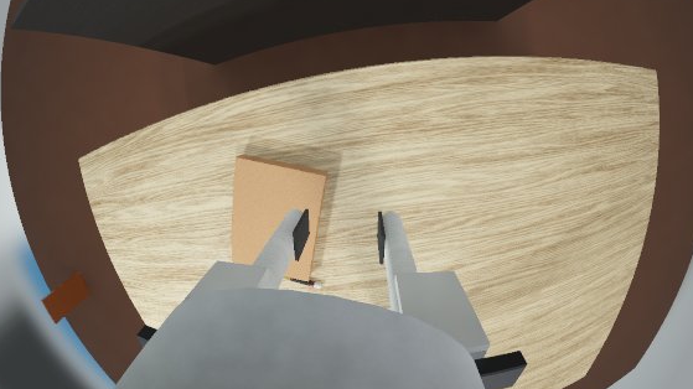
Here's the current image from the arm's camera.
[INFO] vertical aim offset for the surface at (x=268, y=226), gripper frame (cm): 9.8 down
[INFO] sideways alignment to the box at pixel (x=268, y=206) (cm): 12.2 left
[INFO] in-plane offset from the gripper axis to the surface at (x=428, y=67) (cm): 9.9 right, 12.3 up
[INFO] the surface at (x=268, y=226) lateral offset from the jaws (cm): 12.6 left
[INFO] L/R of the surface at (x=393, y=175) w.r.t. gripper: right
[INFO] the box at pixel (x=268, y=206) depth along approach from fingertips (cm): 20.0
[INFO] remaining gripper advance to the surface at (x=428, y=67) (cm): 22.9
